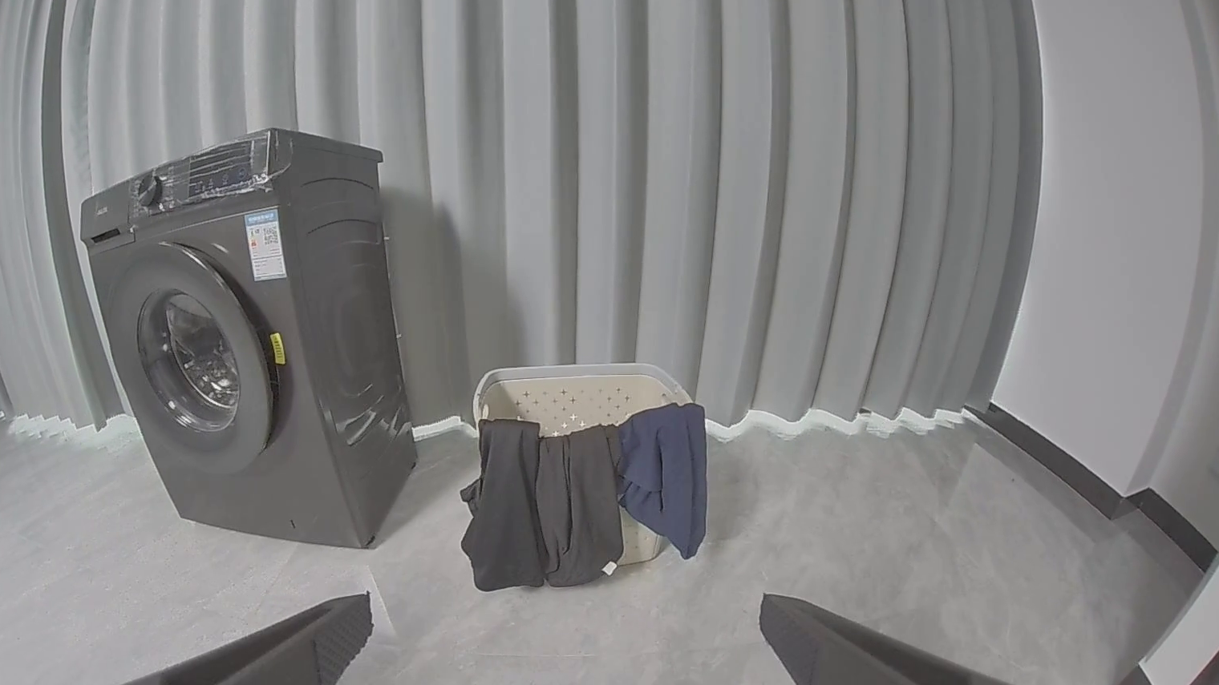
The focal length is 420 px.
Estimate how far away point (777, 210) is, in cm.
103.3
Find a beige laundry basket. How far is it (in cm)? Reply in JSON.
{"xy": [558, 397], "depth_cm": 89.6}
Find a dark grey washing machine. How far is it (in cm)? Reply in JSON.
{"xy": [237, 260], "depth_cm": 57.0}
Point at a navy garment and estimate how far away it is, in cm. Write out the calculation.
Position in the image: (660, 440)
Edge pixels: (619, 481), (706, 481)
Size in the image = 706 − 619 = 87 px
Actual size ≈ 14.3 cm
Depth = focal length × actual size ÷ size in the image = 420 × 14.3 ÷ 87 = 69.0 cm
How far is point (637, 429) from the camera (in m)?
0.66
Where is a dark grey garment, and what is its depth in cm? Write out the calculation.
Position in the image: (574, 487)
Edge pixels: (537, 507), (618, 504)
Size in the image = √((618 − 537)² + (507 − 504)²) = 81 px
Actual size ≈ 13.1 cm
Depth = focal length × actual size ÷ size in the image = 420 × 13.1 ÷ 81 = 67.9 cm
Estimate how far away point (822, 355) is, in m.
1.20
